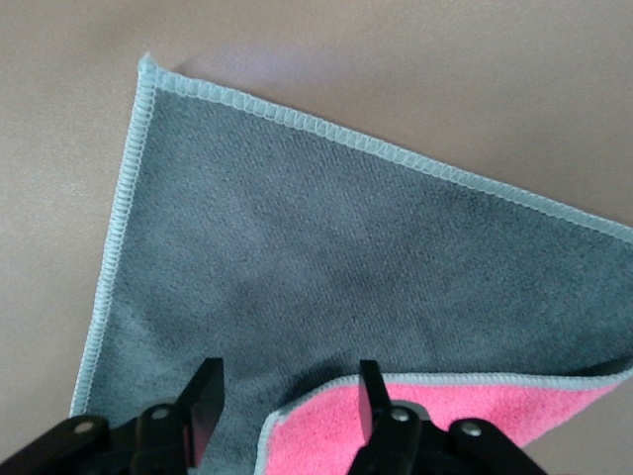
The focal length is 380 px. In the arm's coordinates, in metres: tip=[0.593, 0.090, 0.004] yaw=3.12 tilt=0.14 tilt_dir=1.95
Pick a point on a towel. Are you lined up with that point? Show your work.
Towel: at (287, 244)
Spot straight below the gripper: (293, 371)
Gap right in the image ≈ -0.001 m
Gap up in the image ≈ 0.058 m
Image right, in the arm's axes = (cos(yaw), sin(yaw)) = (cos(3.12), sin(3.12)) = (-1.000, 0.022)
Image up, in the arm's axes = (-sin(yaw), cos(yaw)) = (-0.022, -1.000)
Move = gap right × image right + gap up × image up = -0.001 × (-1.000, 0.022) + 0.058 × (-0.022, -1.000) = (0.000, -0.058) m
Goal = tip + move = (0.593, 0.090) + (0.000, -0.058) = (0.593, 0.032) m
Distance to move = √(0.000² + (-0.058)²) = 0.058 m
Lined up (within 0.02 m)? 0.058 ≥ 0.02, so no
